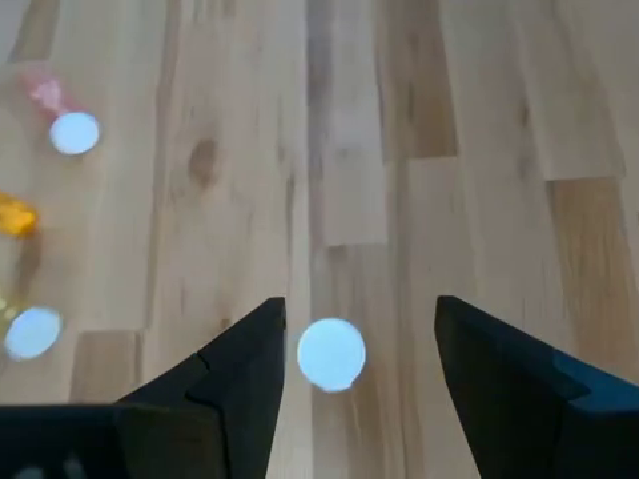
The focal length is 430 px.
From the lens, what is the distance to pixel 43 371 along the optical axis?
23.8 centimetres

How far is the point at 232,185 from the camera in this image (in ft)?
0.84

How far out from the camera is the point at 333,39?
0.912 feet

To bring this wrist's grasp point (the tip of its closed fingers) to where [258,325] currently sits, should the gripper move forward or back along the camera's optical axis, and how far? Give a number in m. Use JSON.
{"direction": "back", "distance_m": 0.022}

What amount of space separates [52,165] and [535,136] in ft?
0.97

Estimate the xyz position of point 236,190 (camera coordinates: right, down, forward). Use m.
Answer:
(-0.049, -0.029, 0.255)

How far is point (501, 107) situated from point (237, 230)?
169mm

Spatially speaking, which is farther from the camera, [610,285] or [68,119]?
[68,119]

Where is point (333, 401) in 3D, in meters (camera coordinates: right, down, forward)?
(0.007, 0.081, 0.216)

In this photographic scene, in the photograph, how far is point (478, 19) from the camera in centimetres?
26.9

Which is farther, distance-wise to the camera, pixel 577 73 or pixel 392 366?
pixel 577 73

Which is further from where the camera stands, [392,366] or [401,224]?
[401,224]

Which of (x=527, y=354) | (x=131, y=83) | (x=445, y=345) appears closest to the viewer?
(x=527, y=354)

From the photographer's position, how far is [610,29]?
255mm

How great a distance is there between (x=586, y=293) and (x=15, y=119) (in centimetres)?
36.4

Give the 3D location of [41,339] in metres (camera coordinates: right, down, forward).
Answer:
(-0.153, 0.055, 0.238)

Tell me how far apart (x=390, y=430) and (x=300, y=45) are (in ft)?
0.77

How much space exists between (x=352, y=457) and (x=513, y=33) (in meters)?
0.26

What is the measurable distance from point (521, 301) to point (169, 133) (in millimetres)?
227

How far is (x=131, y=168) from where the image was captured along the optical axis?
10.55 inches

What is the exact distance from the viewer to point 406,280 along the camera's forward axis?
228 millimetres

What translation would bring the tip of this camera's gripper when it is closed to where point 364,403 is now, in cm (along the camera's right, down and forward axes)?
(1.0, 6.3, 10.5)

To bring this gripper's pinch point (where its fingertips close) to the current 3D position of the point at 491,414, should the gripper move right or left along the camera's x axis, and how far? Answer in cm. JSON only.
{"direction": "right", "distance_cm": 1.9}

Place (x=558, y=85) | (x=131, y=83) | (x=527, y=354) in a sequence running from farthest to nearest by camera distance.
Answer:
(x=131, y=83), (x=558, y=85), (x=527, y=354)

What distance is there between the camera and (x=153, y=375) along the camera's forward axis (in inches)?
9.05

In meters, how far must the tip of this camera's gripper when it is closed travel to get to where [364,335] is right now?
0.12

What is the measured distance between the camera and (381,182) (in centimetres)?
24.5
